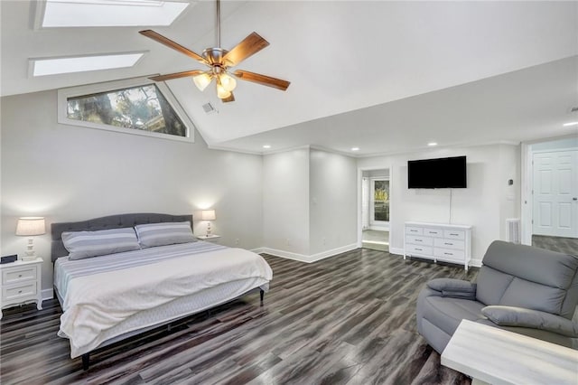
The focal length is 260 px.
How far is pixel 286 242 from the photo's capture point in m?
5.95

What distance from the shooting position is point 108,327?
222 centimetres

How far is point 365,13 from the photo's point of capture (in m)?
2.46

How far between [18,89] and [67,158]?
39.8 inches

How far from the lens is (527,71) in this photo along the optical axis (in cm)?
227

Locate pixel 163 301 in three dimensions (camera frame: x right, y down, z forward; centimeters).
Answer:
(-124, 107, 256)

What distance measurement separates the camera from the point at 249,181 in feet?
20.7

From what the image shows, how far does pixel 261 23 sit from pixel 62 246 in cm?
397

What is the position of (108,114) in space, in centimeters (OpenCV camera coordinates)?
(-295, -128, 427)

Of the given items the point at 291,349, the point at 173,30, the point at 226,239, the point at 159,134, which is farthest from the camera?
the point at 226,239

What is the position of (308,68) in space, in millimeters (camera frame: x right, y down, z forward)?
(238, -1523, 3195)

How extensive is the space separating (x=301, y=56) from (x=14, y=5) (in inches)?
95.3

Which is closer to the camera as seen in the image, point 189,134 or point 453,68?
point 453,68

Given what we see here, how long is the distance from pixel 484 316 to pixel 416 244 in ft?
12.3

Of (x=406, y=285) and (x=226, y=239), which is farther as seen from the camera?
(x=226, y=239)

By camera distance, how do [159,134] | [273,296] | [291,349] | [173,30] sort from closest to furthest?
[291,349] → [173,30] → [273,296] → [159,134]

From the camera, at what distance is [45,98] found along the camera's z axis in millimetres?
3664

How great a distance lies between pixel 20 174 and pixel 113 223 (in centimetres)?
126

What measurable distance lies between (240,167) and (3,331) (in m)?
4.37

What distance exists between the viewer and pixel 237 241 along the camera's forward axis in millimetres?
6000

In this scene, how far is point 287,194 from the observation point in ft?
19.4

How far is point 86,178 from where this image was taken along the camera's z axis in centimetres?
398

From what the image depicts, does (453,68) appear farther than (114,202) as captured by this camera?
No
